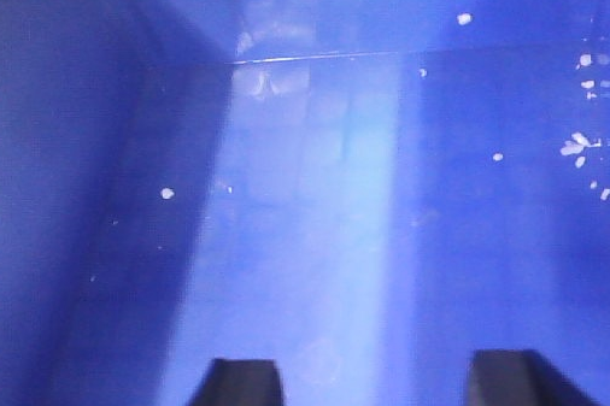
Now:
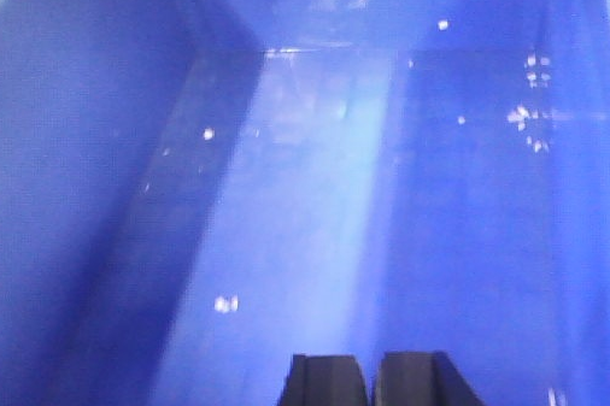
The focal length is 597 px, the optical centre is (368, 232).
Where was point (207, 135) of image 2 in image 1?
[164, 192]
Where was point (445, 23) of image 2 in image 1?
[467, 17]
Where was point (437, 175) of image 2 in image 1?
[471, 241]
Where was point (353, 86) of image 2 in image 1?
[350, 109]
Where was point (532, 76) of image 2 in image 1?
[588, 83]
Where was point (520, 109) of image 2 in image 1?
[576, 136]
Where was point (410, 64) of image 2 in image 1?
[423, 73]
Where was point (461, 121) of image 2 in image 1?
[496, 156]
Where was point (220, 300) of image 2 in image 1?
out of view
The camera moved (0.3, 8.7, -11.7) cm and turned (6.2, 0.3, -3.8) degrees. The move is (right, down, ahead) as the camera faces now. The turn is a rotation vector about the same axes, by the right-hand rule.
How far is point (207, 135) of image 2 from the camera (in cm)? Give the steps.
In image 1: (164, 192)
Lens distortion: small
With the camera's turn undone = (164, 192) rotated by (-6.2, -0.3, 3.8) degrees = (162, 243)
Shift in y = 243 - 135 = 108 px
Pixels from centre = 243 - 232 = 11 px
Depth = (focal length * move down - pixels from centre * move ahead) / shift = (597 * 8.7 - 11 * (-11.7)) / 108 = (5193.9 - (-128.7)) / 108 = 5322.6 / 108 = 49.3 cm
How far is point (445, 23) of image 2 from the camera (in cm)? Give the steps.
In image 1: (467, 17)
Lens distortion: small
With the camera's turn undone = (467, 17) rotated by (-6.2, -0.3, 3.8) degrees = (472, 94)
Shift in y = 94 - 23 = 71 px
Pixels from centre = 94 - 232 = -138 px
Depth = (focal length * move down - pixels from centre * move ahead) / shift = (597 * 8.7 - (-138) * (-11.7)) / 71 = (5193.9 - 1614.6) / 71 = 3579.3 / 71 = 50.4 cm
